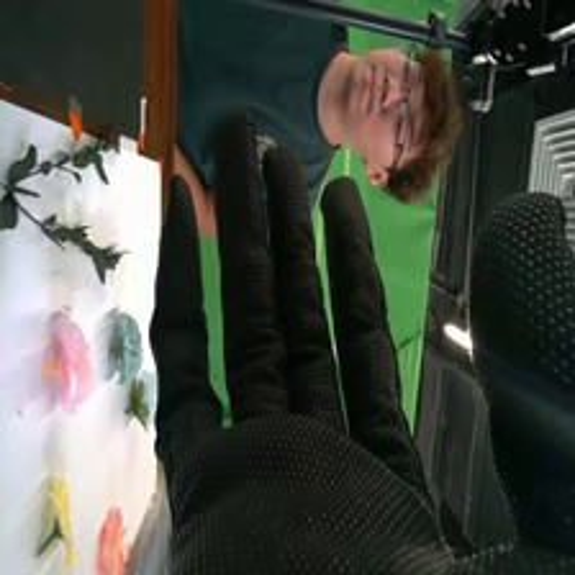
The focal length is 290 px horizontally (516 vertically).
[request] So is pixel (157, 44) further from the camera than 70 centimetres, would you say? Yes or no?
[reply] no
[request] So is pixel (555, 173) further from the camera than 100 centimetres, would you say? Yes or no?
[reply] yes
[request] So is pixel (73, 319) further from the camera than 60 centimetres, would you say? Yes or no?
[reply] no
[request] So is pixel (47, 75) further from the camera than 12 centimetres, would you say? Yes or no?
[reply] yes
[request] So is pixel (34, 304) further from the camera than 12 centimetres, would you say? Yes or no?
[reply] yes
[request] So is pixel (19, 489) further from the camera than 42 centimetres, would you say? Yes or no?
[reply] no
